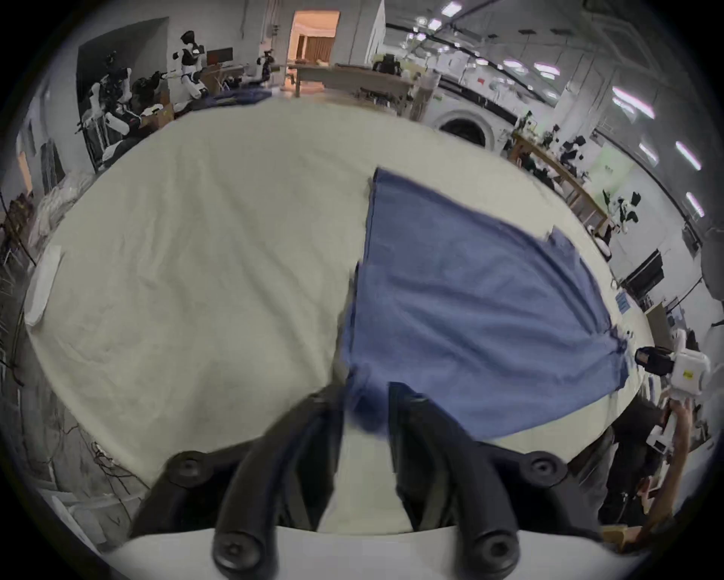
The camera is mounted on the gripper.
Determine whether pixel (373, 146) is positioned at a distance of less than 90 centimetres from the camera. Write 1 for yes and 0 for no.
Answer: 1
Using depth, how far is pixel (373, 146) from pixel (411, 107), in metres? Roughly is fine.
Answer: About 1.20 metres
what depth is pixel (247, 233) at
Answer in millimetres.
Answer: About 211 millimetres
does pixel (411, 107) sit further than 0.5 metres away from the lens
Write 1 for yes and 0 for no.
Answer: 1
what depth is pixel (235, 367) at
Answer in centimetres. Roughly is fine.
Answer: About 15 centimetres
